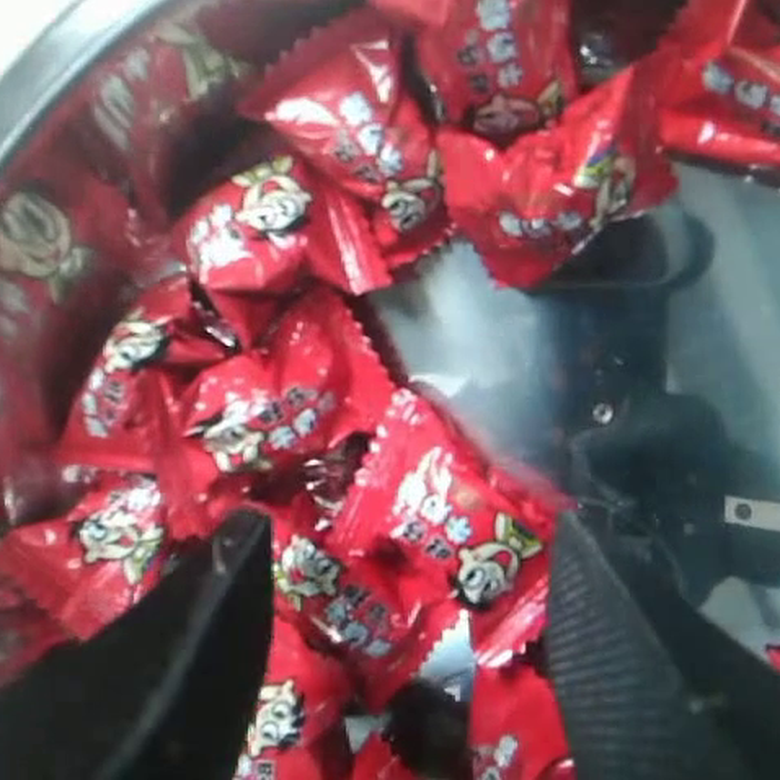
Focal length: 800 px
How far are you from the candy seen at <495, 62>? Measure from the fingertips. In mm, please. Tell me briefly.
The straight-line distance between the gripper tips and the candy seen at <495, 62> is 74 millimetres.
